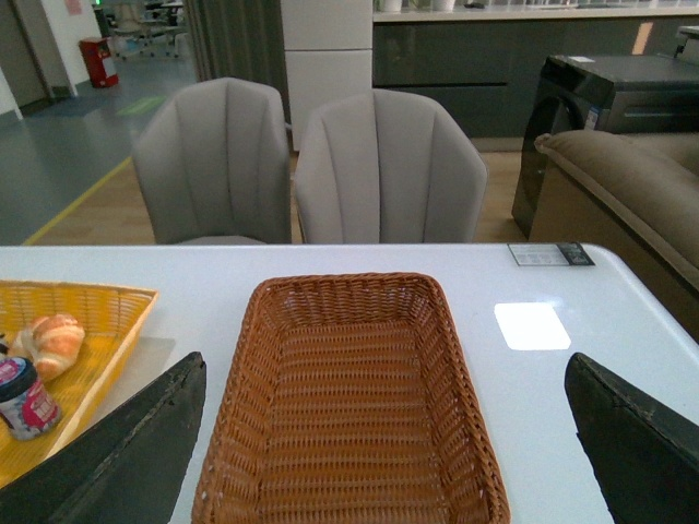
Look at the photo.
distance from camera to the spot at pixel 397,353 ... 0.55 meters.
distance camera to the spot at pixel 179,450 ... 0.09 meters.
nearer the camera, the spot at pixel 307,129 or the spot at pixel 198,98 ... The spot at pixel 307,129.
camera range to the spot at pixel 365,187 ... 1.06 meters.
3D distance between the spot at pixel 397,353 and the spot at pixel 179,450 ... 0.48 meters.
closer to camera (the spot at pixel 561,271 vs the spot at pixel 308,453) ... The spot at pixel 308,453.
